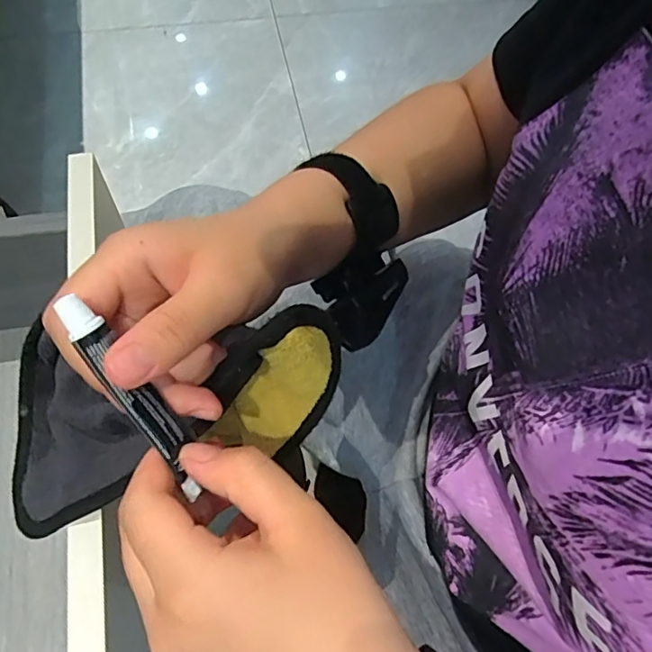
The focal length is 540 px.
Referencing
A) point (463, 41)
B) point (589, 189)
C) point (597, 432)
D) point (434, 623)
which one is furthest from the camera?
point (463, 41)

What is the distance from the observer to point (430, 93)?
14.38 inches

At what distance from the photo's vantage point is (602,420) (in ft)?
0.592

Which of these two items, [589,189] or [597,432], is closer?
[597,432]

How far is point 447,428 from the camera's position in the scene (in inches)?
12.47

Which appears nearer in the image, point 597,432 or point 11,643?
point 597,432

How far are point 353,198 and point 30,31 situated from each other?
1.042m

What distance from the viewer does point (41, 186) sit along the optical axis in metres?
0.906

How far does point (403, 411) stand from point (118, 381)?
29.2 centimetres

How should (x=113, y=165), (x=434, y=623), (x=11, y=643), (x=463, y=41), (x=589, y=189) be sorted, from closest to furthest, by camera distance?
1. (x=589, y=189)
2. (x=434, y=623)
3. (x=11, y=643)
4. (x=113, y=165)
5. (x=463, y=41)

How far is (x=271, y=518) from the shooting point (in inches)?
7.36

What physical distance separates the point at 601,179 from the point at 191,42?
1.134 meters

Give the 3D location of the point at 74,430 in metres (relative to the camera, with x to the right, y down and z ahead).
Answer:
(-0.142, 0.059, 0.306)

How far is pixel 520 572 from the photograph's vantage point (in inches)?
10.31

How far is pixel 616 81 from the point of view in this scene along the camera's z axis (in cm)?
21.5

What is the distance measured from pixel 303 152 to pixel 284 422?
84.3cm

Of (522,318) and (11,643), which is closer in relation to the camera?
(522,318)

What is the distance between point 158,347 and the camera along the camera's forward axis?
190 mm

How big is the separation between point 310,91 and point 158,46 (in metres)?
0.338

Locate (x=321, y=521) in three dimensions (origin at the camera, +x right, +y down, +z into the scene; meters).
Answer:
(-0.002, 0.069, 0.191)

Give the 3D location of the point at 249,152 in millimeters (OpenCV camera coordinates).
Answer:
(-143, -323, 1013)

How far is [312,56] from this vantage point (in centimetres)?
114.2

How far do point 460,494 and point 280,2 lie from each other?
4.005 feet
